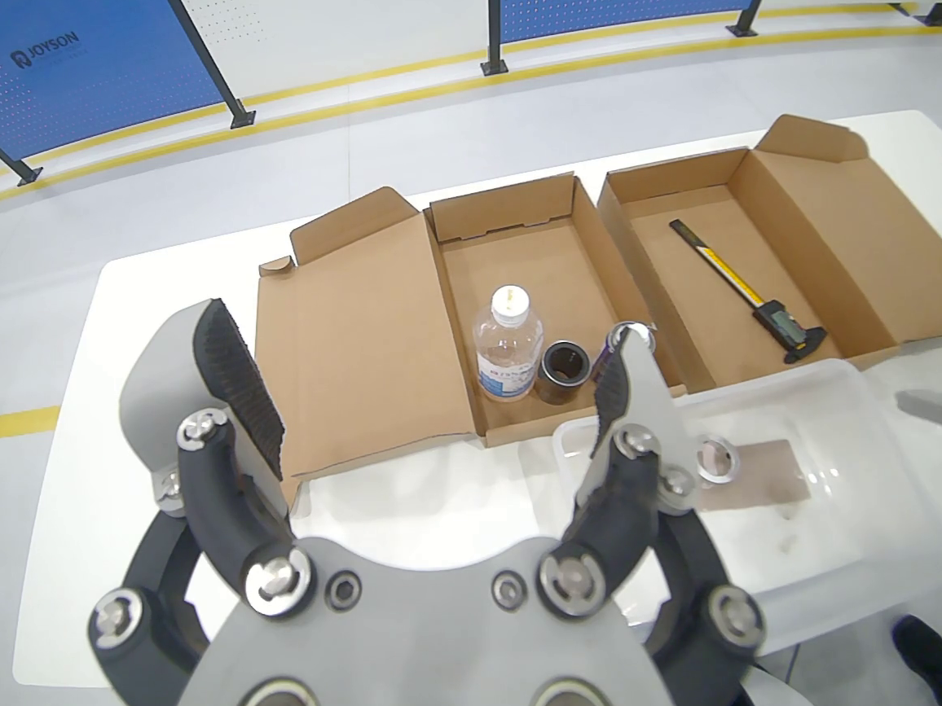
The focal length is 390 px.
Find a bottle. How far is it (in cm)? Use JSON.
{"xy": [509, 331], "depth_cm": 33.6}
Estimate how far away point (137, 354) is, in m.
0.556
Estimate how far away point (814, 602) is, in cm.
32.8
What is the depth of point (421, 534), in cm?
40.7
